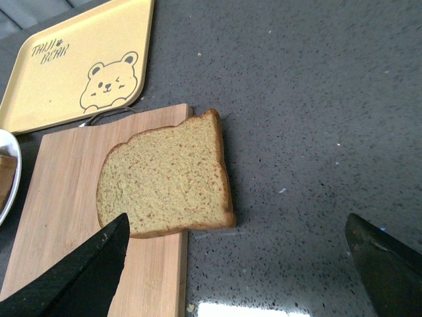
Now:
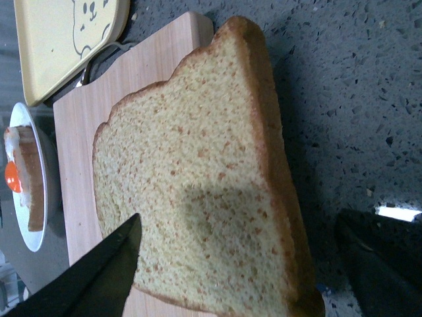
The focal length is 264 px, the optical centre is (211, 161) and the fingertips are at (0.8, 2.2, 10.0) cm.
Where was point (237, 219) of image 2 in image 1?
[204, 179]
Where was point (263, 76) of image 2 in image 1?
[219, 130]
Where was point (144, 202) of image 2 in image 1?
[148, 181]
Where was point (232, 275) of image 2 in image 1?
[199, 204]
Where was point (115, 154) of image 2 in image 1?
[128, 159]
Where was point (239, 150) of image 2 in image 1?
[208, 153]
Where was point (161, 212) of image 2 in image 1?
[160, 184]
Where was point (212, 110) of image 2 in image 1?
[198, 138]
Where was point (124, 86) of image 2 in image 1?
[133, 129]
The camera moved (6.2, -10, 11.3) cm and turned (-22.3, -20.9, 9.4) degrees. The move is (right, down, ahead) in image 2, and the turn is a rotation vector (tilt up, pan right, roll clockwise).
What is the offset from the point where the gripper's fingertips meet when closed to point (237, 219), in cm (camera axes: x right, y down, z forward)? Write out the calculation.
In image 1: (204, 179)
Lens distortion: small
Without the rotation = (204, 179) rotated by (22.3, 20.9, -9.4) degrees = (301, 62)
Parallax in y = 62 − 219 = -157 px
Pixels from centre = 62 − 161 = -99 px
Depth = (focal length × move down − pixels from centre × move ahead) / parallax = (264 × (-10) − (-99) × 11.3) / (-157) = (-2640 − (-1118.7)) / (-157) = -1521.3 / (-157) = 9.7 cm
Right of the camera = (x − centre x) × depth / focal length = (237 − 211) × 9.7 / 264 = 1.0 cm
Down from the camera = (y − centre y) × depth / focal length = (219 − 161) × 9.7 / 264 = 2.1 cm
From the fingertips = (right, down, depth) − fingertips = (1.0, 2.1, 9.7) − (0.8, 2.2, 10.0) = (0.2, -0.1, -0.3) cm
Would the fingertips close on that exact spot? yes
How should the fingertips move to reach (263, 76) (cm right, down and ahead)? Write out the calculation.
In image 1: (219, 130)
Lens distortion: small
Without the rotation = (219, 130) rotated by (22.3, 20.9, -9.4) degrees = (314, -5)
Parallax in y = -5 − 76 = -81 px
Pixels from centre = -5 − 161 = -166 px
Depth = (focal length × move down − pixels from centre × move ahead) / parallax = (264 × (-10) − (-166) × 11.3) / (-81) = (-2640 − (-1875.8)) / (-81) = -764.2 / (-81) = 9.4 cm
Right of the camera = (x − centre x) × depth / focal length = (263 − 211) × 9.4 / 264 = 1.9 cm
Down from the camera = (y − centre y) × depth / focal length = (76 − 161) × 9.4 / 264 = -3.0 cm
From the fingertips = (right, down, depth) − fingertips = (1.9, -3.0, 9.4) − (0.8, 2.2, 10.0) = (1.1, -5.2, -0.6) cm
Would the fingertips close on that exact spot? no
